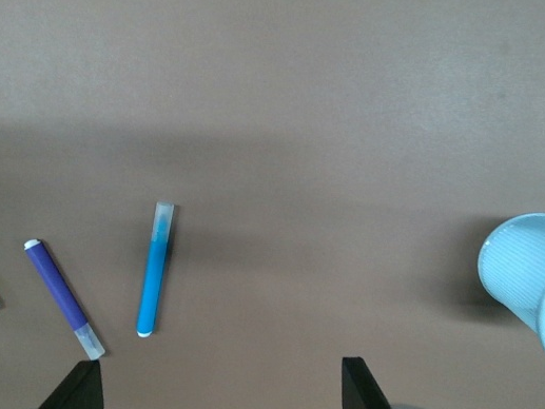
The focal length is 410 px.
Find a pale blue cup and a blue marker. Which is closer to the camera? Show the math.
Pale blue cup: pixel (531, 259), depth ≈ 26.4 cm
Blue marker: pixel (163, 209), depth ≈ 36.4 cm
Comparison: 26.4 < 36.4
Closer to the camera: pale blue cup
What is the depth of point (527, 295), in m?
0.256
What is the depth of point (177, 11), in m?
0.328
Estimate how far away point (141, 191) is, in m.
0.367
